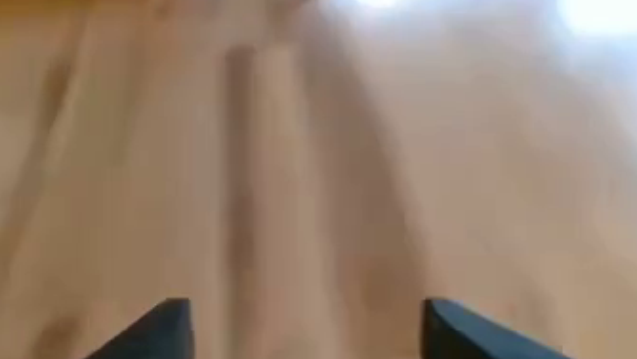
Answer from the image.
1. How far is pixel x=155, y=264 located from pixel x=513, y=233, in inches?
~6.4 inches
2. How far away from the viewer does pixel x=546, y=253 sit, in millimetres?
286 millimetres from the camera.
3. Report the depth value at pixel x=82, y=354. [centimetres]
Around 21.9 centimetres.
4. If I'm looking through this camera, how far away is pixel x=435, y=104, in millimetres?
Roughly 366 millimetres from the viewpoint.
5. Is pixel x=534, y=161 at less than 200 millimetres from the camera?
No.
